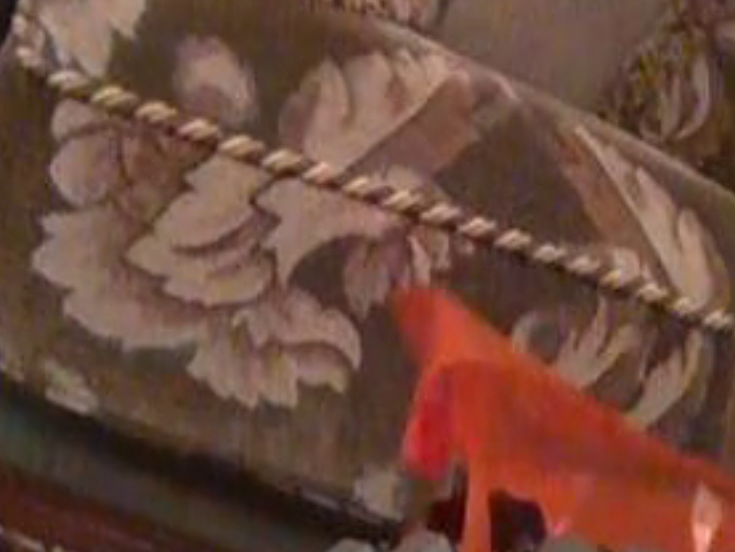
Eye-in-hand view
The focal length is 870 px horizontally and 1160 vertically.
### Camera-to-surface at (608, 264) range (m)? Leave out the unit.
0.538

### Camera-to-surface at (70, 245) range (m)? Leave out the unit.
0.498

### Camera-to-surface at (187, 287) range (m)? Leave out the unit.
0.506

